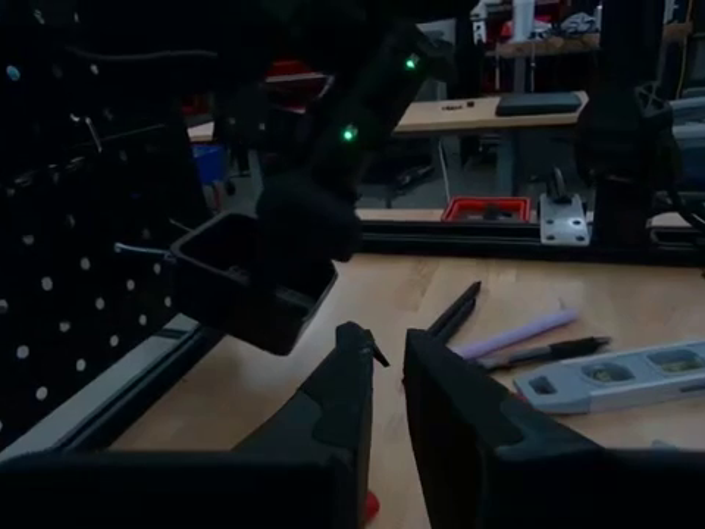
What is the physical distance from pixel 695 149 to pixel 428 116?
0.91 meters

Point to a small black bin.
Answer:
(244, 274)

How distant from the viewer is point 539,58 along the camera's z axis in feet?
7.53

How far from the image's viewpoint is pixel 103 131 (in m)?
0.35

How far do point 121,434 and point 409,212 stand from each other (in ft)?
1.75

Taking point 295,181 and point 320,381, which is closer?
point 320,381

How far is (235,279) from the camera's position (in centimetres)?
32.9

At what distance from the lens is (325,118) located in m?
0.31

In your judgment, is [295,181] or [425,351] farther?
[295,181]

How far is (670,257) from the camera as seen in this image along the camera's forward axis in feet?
1.65

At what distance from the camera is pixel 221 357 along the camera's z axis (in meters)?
0.43

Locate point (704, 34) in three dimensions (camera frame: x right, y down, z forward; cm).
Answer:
(273.4, -178.9, 376.6)

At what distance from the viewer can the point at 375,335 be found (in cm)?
44.0

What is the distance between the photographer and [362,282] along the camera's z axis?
54.3cm

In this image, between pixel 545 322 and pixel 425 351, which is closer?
pixel 425 351

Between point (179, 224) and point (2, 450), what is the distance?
219mm

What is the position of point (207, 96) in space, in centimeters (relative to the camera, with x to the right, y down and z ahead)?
(-9.4, -10.9, 30.6)

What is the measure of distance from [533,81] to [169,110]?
2311mm
